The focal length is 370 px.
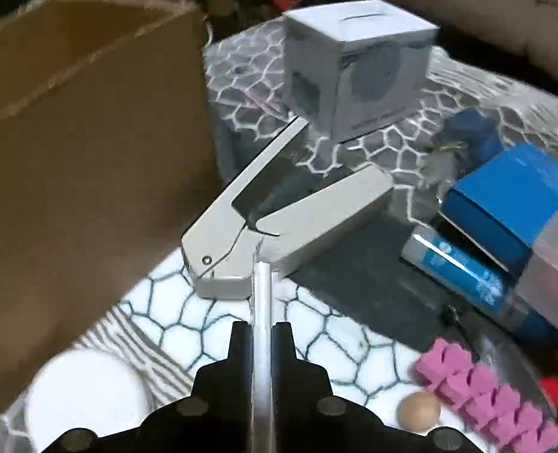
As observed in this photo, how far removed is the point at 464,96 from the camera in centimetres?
39.1

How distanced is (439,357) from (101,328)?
0.702ft

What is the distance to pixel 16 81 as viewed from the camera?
0.809ft

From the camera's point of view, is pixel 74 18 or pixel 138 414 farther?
pixel 74 18

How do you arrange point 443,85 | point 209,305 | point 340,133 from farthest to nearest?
point 443,85 → point 340,133 → point 209,305

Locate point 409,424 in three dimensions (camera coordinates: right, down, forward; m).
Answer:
(0.077, 0.113, 0.184)

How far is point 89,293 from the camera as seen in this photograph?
0.205 metres

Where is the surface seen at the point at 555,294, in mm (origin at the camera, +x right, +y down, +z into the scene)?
(163, 37, 174)

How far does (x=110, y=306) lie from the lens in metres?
0.228

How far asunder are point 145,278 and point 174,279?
2.1 centimetres

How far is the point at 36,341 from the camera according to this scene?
18.2 cm

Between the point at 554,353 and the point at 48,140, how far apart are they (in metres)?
0.321

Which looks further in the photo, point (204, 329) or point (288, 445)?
point (204, 329)

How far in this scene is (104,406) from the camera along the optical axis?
6.71 inches

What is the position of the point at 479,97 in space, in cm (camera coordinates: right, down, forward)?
(24.2, -15.5, 38.5)

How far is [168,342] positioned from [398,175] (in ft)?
0.742

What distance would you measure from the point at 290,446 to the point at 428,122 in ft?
1.197

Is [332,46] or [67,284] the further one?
[332,46]

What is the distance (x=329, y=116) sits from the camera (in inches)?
12.18

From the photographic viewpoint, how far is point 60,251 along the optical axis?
17.1cm

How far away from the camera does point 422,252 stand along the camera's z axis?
0.244 metres

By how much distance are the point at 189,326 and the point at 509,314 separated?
215 millimetres

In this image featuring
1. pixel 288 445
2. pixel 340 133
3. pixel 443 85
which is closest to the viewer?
pixel 288 445
